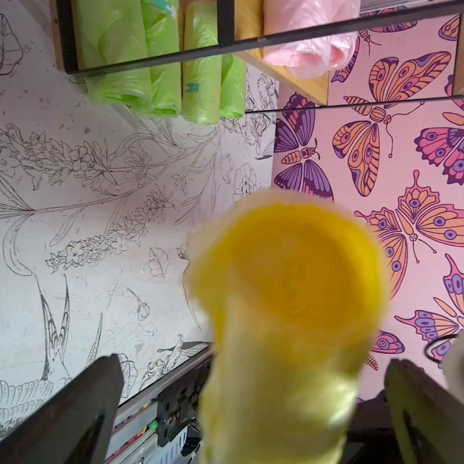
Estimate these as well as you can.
The lime green roll seen at [237, 72] — left of the gripper or not? True or false?
Answer:
True.
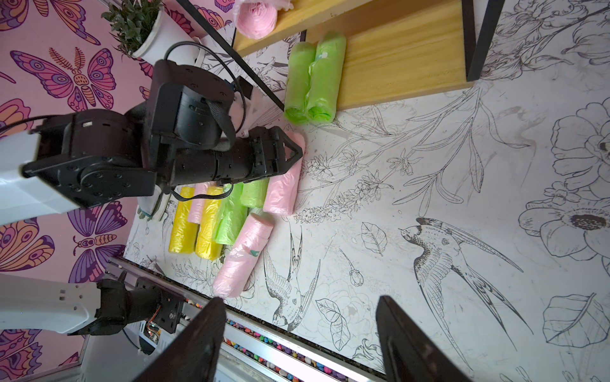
The green roll seen at [325, 69] — left of the gripper or not? True or false?
Answer:
False.
